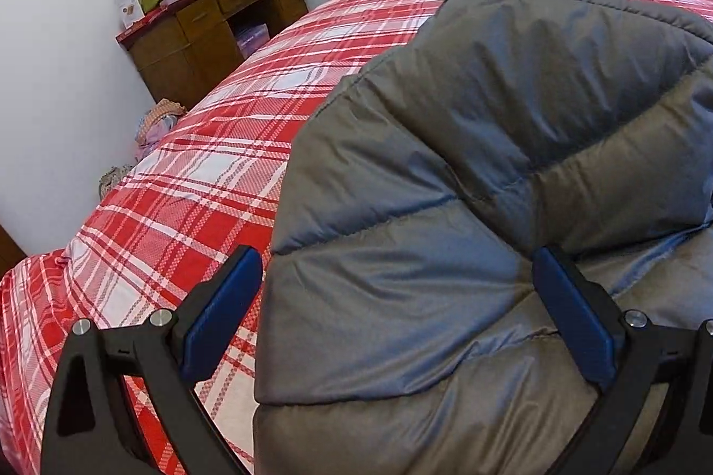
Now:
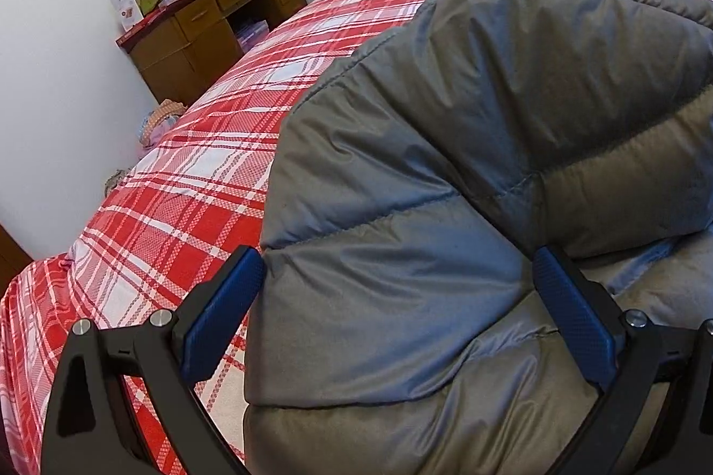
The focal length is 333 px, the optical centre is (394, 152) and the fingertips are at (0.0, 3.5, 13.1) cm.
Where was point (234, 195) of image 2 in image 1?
[239, 202]
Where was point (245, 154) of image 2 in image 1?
[249, 161]
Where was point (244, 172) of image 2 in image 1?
[249, 179]
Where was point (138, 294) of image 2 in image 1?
[140, 296]
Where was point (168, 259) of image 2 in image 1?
[172, 263]
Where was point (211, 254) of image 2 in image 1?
[216, 260]
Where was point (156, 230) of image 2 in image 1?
[159, 233]
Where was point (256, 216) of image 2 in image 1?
[261, 223]
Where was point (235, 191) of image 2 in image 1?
[240, 197]
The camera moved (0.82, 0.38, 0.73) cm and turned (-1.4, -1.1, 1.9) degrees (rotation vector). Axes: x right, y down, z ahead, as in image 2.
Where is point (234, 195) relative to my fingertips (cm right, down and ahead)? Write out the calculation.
Match in image 1: (239, 202)
Lens distortion: too large to triangulate
Depth by eye ≈ 23.1 cm
Right of the camera ≈ -12.2 cm
Down from the camera ≈ 3.3 cm
Offset = (right, down, depth) - fingertips = (-12.2, 3.3, 23.1) - (0.0, 3.5, 13.1) = (-12.2, -0.2, 10.0) cm
Would the fingertips close on that exact spot? no
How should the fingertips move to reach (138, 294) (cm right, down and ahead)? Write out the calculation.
Match in image 1: (140, 296)
Lens distortion: too large to triangulate
Depth by eye ≈ 17.5 cm
Right of the camera ≈ -19.2 cm
Down from the camera ≈ 10.6 cm
Offset = (right, down, depth) - fingertips = (-19.2, 10.6, 17.5) - (0.0, 3.5, 13.1) = (-19.2, 7.1, 4.4) cm
Would the fingertips close on that exact spot? no
